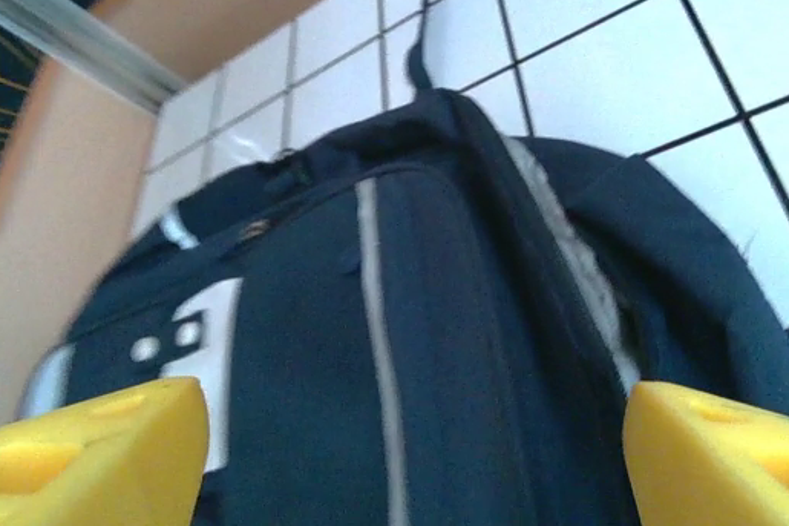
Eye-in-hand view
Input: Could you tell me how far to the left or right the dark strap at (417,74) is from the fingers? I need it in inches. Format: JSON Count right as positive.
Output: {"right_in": 0.2}
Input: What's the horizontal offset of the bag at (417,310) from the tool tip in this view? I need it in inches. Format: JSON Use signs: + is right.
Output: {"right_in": 0.1}
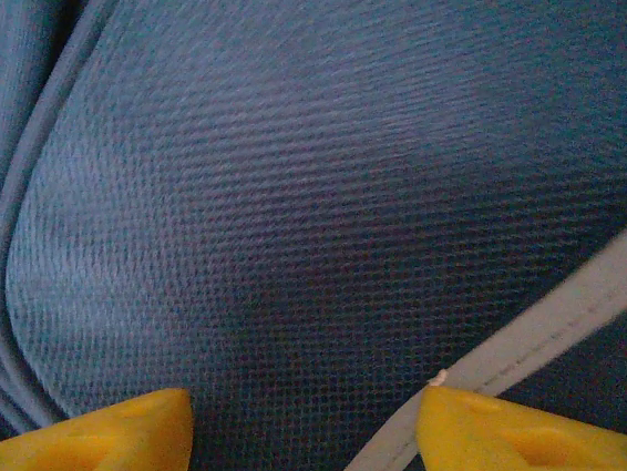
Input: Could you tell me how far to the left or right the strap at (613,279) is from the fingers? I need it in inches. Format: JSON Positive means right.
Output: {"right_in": 2.2}
